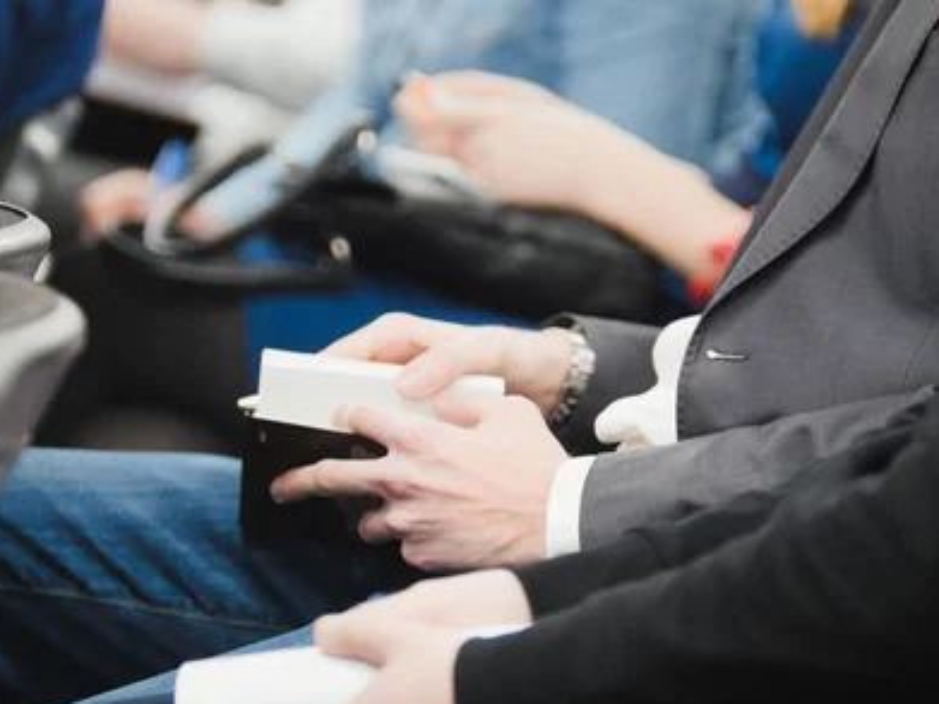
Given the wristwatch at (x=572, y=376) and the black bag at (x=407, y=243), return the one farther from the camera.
The black bag
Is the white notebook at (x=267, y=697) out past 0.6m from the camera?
Yes
